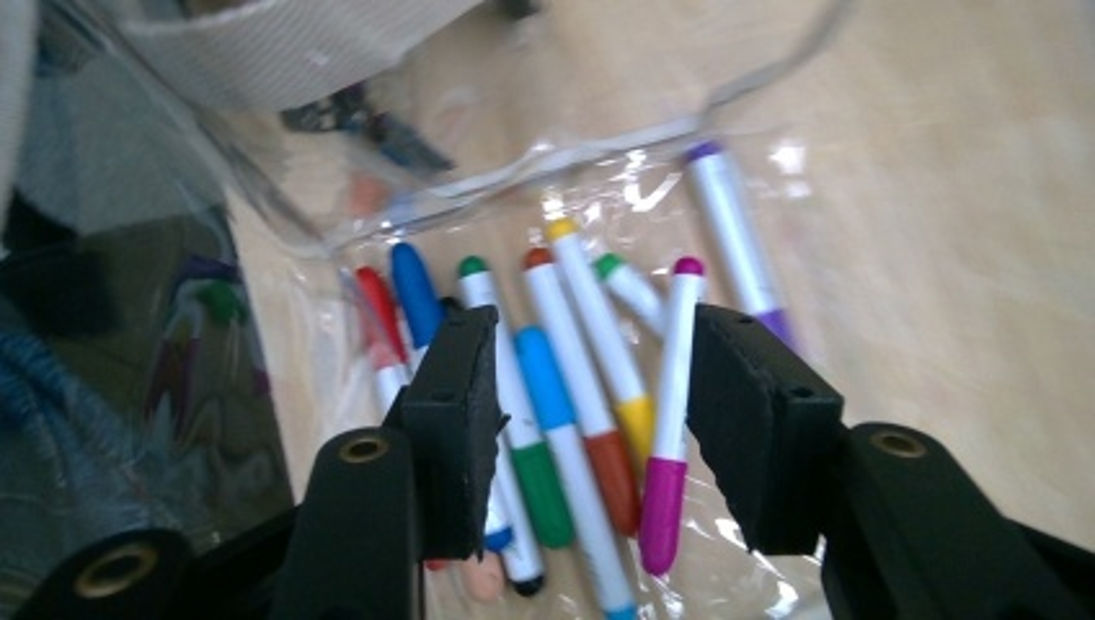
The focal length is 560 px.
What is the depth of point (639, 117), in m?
0.288
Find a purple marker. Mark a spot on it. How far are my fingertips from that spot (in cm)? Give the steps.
Where the fingertips would meet: pixel (591, 342), depth ≈ 11.2 cm
Purple marker: pixel (667, 463), depth ≈ 23.6 cm
Forward = object depth − fingertip depth = 23.6 − 11.2 = 12.4 cm
Right of the fingertips ≈ 4.2 cm
Down from the fingertips ≈ 5.8 cm
Straight-line distance = √(forward² + right² + down²) = √(12.4² + 4.2² + 5.8²) = 14.3 cm
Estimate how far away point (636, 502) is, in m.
0.244
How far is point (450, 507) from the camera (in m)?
0.073
